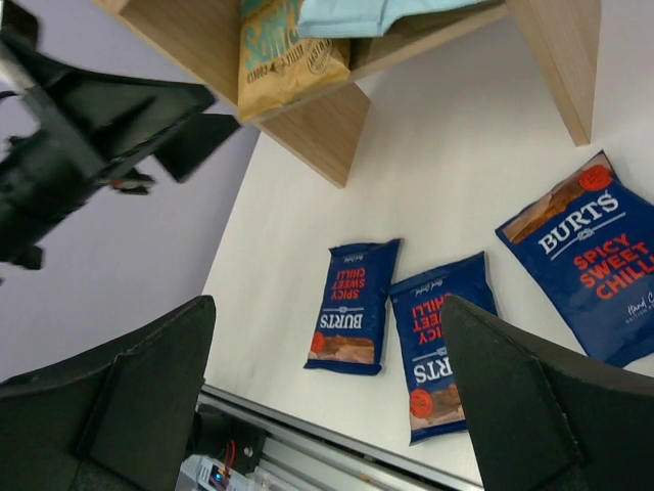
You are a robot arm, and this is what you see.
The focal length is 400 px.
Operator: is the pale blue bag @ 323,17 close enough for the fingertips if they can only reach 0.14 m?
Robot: no
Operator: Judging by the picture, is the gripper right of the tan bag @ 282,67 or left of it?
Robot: right
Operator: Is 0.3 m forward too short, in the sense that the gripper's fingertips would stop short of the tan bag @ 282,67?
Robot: yes
